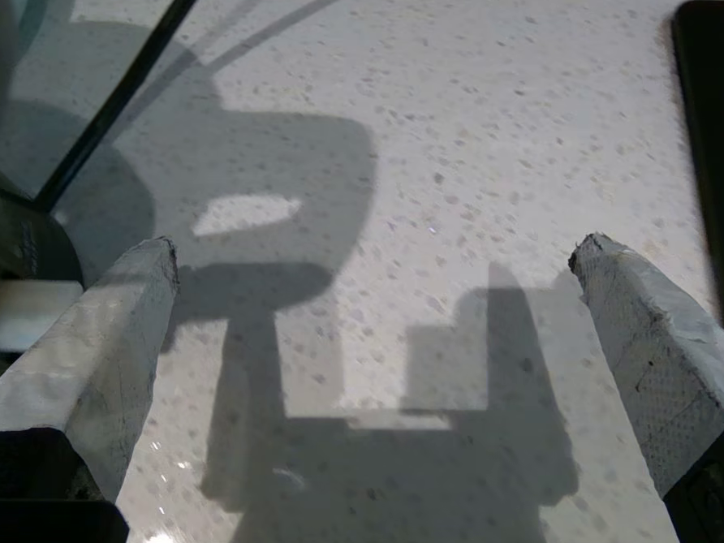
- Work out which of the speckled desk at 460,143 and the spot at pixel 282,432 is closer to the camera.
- The spot at pixel 282,432
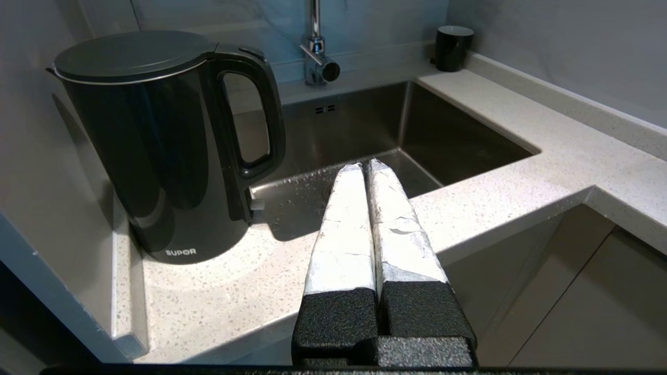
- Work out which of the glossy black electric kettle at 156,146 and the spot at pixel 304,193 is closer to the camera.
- The glossy black electric kettle at 156,146
